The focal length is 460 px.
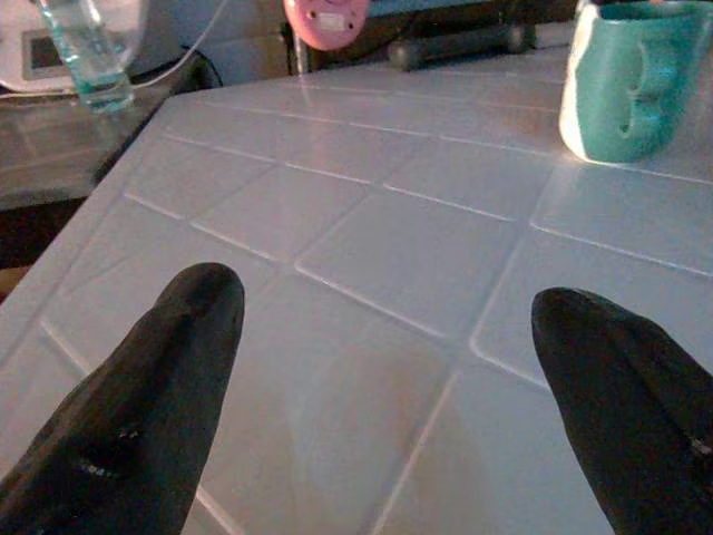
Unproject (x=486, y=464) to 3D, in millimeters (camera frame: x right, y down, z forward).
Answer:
(40, 63, 142)

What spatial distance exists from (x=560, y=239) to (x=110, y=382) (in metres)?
0.23

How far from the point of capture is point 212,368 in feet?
0.27

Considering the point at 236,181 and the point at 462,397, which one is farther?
the point at 236,181

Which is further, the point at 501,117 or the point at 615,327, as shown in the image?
the point at 501,117

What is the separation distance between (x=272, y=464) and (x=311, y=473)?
14 mm

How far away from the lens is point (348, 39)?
615 millimetres

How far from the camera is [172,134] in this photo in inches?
19.54

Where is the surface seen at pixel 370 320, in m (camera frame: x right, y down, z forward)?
(0.005, 0.025, 0.204)

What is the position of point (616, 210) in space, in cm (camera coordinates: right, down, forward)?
(14.8, -3.2, 25.8)

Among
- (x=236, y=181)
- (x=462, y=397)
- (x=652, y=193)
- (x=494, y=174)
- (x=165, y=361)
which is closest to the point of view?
(x=165, y=361)

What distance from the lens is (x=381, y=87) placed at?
54.7 cm

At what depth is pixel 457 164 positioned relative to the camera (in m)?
0.33

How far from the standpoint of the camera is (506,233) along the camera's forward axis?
25.1 cm

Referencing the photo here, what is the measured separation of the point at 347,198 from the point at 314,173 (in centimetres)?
5.7

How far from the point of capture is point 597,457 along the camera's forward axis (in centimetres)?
7.6

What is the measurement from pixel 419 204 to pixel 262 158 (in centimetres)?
17.0

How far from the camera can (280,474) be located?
14.7cm

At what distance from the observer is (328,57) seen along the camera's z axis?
2.246ft

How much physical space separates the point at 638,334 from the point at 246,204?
28.3cm

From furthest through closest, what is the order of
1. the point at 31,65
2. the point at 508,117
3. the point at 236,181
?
1. the point at 31,65
2. the point at 508,117
3. the point at 236,181

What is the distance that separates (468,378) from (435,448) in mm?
33

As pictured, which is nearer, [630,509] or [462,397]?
[630,509]
